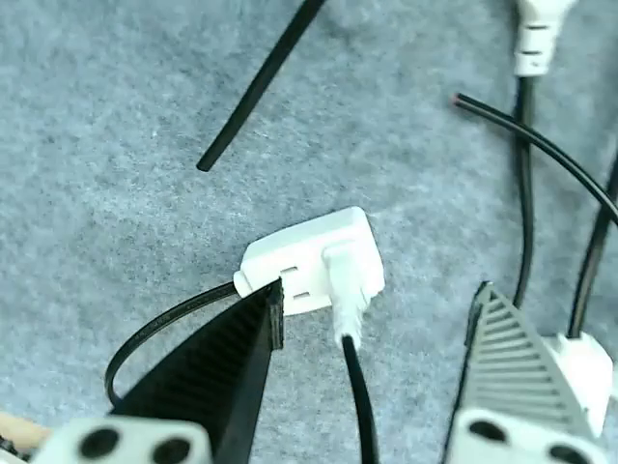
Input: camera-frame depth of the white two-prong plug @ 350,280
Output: 14.6 cm
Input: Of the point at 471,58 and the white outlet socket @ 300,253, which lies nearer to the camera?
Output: The point at 471,58
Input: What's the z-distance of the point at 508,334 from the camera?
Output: 10.2 cm
